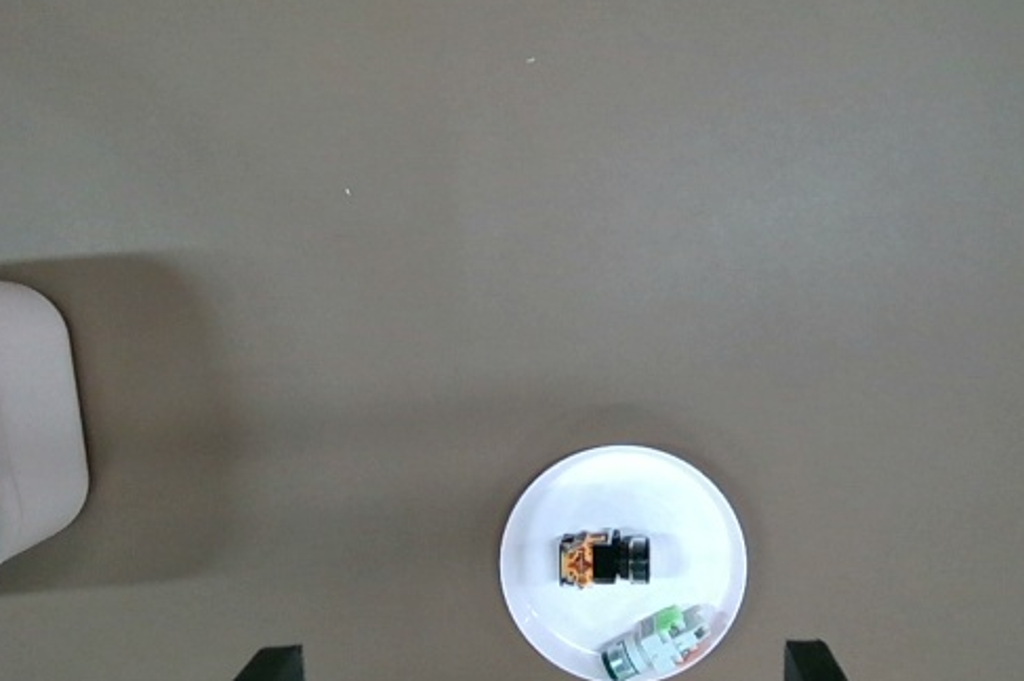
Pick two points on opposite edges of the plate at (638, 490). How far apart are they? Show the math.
Real span: about 18.4 cm
Edge pixels: (501, 566), (745, 566)
Span in the image = 745 - 501 = 244 px
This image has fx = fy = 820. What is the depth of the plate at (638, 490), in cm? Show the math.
Distance from the camera = focal length * real span / span in the image = 820 * 18.4 / 244 = 61.8 cm
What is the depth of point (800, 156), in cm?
59.4
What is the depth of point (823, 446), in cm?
61.3
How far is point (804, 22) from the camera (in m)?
0.586
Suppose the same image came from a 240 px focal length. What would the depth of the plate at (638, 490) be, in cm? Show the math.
Distance from the camera = focal length * real span / span in the image = 240 * 18.4 / 244 = 18.1 cm
